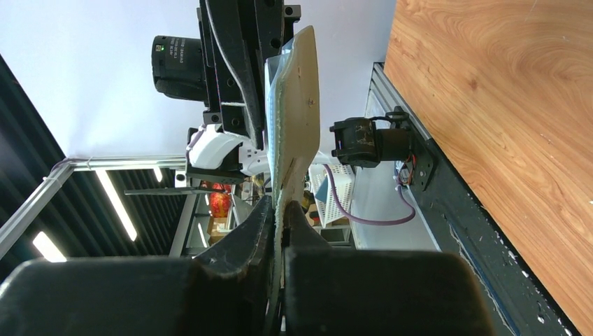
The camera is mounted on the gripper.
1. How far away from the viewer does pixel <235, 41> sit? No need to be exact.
It's roughly 0.20 meters from the lens.
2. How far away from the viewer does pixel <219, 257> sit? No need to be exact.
It's roughly 0.08 meters from the lens.
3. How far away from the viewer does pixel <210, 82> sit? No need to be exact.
It's roughly 0.24 meters from the lens.
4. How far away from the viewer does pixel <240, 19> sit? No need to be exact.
It's roughly 0.21 meters from the lens.
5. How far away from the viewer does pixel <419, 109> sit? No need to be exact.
It's roughly 0.55 meters from the lens.
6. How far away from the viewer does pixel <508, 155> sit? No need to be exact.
It's roughly 0.34 meters from the lens.
